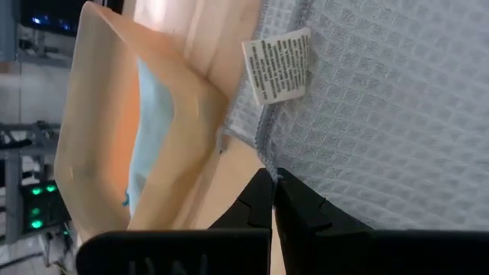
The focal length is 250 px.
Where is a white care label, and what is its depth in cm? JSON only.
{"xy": [276, 64], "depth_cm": 12.6}
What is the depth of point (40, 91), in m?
2.599
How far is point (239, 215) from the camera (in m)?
0.065
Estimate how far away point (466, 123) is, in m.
0.129
